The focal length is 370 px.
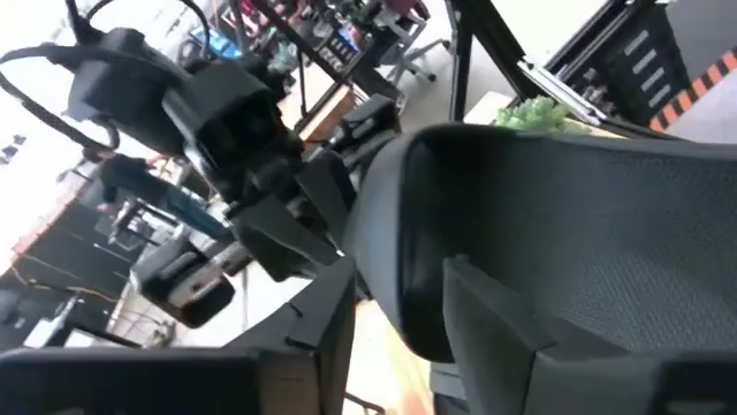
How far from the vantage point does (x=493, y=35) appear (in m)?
0.500

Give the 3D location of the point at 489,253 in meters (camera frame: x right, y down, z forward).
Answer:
(0.046, 0.016, 0.144)

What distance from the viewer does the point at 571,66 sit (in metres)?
0.653

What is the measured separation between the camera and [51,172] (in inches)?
135.83

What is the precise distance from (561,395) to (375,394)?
58.9 cm

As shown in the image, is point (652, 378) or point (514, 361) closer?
point (652, 378)

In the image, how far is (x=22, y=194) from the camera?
3325 mm

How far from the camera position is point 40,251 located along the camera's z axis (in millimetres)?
3502

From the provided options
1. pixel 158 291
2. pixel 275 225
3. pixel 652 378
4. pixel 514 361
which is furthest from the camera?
pixel 158 291

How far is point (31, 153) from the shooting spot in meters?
3.350

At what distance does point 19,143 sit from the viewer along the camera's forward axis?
3302 mm

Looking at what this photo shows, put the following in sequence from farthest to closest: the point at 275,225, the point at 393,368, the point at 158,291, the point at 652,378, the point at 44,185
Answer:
the point at 44,185
the point at 393,368
the point at 158,291
the point at 275,225
the point at 652,378

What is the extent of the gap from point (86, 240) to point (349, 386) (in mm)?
4165

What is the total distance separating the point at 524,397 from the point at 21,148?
456.3cm

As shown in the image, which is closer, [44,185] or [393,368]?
[393,368]

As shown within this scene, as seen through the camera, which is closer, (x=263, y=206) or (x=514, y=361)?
(x=514, y=361)

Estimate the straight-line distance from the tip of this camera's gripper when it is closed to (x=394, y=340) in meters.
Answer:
0.543

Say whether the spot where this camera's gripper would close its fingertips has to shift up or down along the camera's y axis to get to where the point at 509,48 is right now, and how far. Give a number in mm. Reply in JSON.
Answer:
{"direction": "up", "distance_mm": 241}

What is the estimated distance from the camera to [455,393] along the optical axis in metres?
0.433

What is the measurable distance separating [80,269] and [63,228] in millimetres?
425

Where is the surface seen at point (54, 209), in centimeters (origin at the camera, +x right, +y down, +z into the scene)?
(-297.7, -1.1, 346.9)

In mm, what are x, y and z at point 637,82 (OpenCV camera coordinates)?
(475, -228, 657)

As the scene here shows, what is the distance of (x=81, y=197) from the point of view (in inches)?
142.61

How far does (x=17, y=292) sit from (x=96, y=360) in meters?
4.675

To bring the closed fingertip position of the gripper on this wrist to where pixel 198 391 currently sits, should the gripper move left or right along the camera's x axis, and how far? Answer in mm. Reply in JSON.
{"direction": "left", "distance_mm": 26}

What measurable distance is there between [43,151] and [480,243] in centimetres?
451.1

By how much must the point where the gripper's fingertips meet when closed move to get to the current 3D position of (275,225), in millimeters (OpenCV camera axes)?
(-63, -11, 96)
